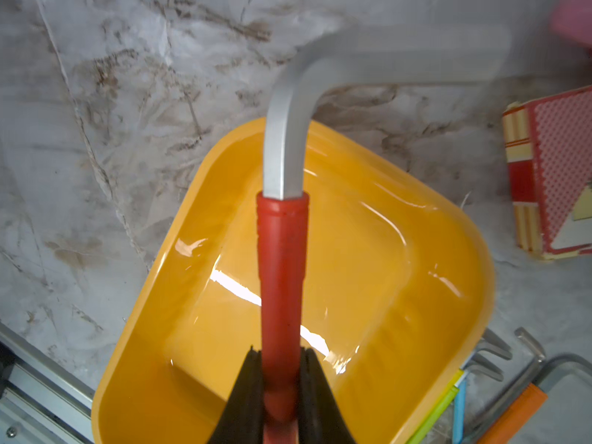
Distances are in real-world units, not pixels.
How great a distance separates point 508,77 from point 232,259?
22.7 cm

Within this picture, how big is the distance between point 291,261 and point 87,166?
0.23 metres

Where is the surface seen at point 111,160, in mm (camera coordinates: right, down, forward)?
(-154, -48, 199)

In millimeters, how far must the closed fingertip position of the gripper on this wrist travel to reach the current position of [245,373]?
26

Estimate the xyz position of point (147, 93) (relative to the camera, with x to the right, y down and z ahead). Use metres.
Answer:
(-0.118, -0.095, 0.190)

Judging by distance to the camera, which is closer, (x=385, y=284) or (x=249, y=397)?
(x=249, y=397)

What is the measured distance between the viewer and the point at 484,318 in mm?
134

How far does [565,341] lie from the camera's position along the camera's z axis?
0.627 feet

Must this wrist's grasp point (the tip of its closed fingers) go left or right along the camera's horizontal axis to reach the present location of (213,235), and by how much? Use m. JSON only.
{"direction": "left", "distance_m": 0.059}

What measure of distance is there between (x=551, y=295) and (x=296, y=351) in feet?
0.70

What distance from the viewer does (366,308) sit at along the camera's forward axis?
196 millimetres

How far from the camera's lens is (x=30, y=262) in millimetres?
216

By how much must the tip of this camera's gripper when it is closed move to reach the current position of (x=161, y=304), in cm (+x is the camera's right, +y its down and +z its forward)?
(-8.6, 0.1, 6.7)

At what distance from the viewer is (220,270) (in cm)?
20.0

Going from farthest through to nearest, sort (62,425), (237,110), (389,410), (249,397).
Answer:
1. (62,425)
2. (237,110)
3. (389,410)
4. (249,397)

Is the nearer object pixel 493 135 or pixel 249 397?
pixel 249 397

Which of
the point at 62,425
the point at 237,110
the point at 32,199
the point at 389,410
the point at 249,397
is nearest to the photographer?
the point at 249,397

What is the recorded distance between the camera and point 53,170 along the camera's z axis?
0.20 m

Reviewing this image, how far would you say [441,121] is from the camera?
0.18m

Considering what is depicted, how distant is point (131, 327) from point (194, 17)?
206 mm

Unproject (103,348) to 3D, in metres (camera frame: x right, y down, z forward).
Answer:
(-0.178, 0.109, 0.221)

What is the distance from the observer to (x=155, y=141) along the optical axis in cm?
19.4

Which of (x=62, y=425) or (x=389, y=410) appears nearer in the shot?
(x=389, y=410)

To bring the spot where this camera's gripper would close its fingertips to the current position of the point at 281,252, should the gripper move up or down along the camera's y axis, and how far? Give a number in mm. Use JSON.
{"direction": "up", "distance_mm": 42}

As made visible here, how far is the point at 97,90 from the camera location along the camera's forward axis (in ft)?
0.63

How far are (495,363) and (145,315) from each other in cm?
25.3
